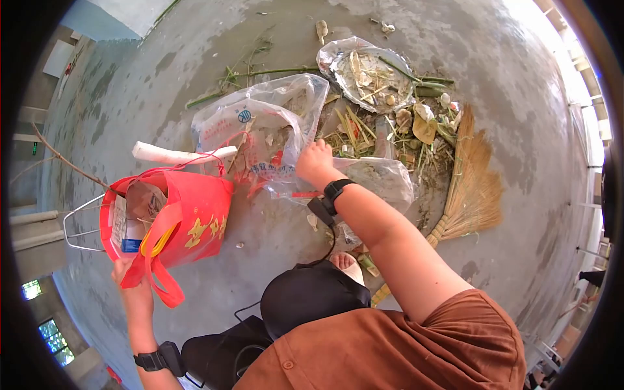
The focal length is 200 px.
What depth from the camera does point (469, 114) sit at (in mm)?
541

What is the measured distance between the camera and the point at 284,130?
658mm

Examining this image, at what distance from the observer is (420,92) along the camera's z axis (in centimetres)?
59.4

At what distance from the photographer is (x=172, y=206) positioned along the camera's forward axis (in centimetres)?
24.2

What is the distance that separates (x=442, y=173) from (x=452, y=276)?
22.71 inches

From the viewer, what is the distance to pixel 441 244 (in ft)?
1.985

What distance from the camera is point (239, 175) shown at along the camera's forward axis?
66.1cm

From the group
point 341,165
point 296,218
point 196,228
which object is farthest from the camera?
point 296,218

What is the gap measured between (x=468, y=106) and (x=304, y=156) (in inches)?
25.90

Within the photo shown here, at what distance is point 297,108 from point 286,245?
477 mm

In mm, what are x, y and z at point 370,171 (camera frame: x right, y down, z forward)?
(176, -64, 590)

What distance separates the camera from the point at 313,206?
416mm

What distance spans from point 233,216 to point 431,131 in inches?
29.81

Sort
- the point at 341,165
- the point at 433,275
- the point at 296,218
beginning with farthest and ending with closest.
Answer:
the point at 296,218 → the point at 341,165 → the point at 433,275

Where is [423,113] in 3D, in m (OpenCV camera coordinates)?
(0.385, -0.276, 0.580)

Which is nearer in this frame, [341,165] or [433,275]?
[433,275]

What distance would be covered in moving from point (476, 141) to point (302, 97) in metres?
0.702

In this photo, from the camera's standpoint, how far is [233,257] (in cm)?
67.2

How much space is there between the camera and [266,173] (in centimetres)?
63.2

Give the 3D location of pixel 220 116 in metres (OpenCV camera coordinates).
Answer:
(-0.308, -0.254, 0.581)

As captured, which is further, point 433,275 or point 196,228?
point 196,228

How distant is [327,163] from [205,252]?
1.394 ft
